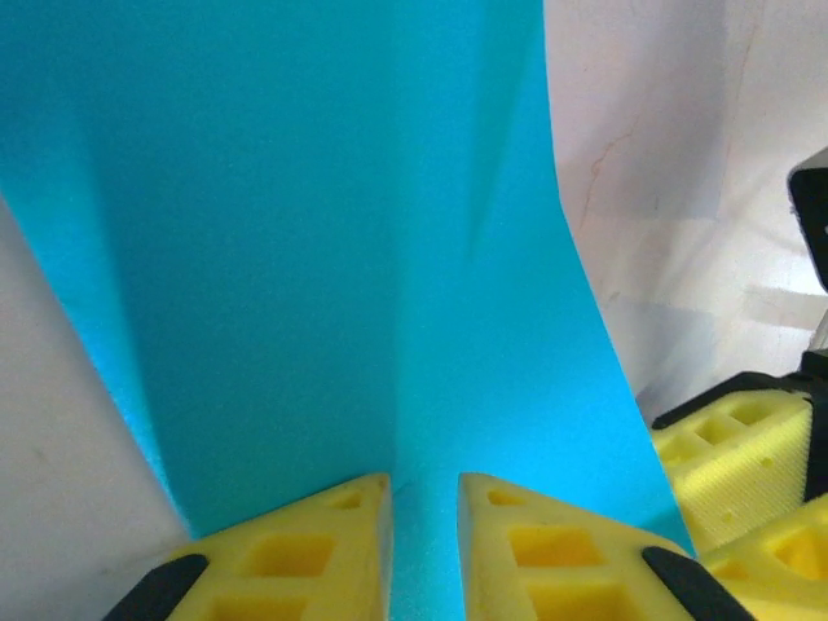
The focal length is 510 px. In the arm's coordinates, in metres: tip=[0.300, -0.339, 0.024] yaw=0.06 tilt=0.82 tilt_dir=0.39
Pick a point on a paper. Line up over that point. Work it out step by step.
Paper: pixel (325, 258)
Spot straight below the gripper: (404, 489)
Offset right in the image ≈ -0.016 m
Offset up in the image ≈ 0.046 m
Image right, in the arm's axes = (cos(yaw), sin(yaw)) = (cos(0.06), sin(0.06)) = (0.998, 0.060)
Image up, in the arm's axes = (-sin(yaw), cos(yaw)) = (-0.060, 0.998)
Move = offset right × image right + offset up × image up = -0.016 × (0.998, 0.060) + 0.046 × (-0.060, 0.998) = (-0.019, 0.045) m
Target = tip + move = (0.300, -0.339) + (-0.019, 0.045) = (0.281, -0.294) m
Length of the move = √((-0.019)² + 0.045²) = 0.049 m
Already lined up (within 0.02 m)? 0.049 ≥ 0.02, so no
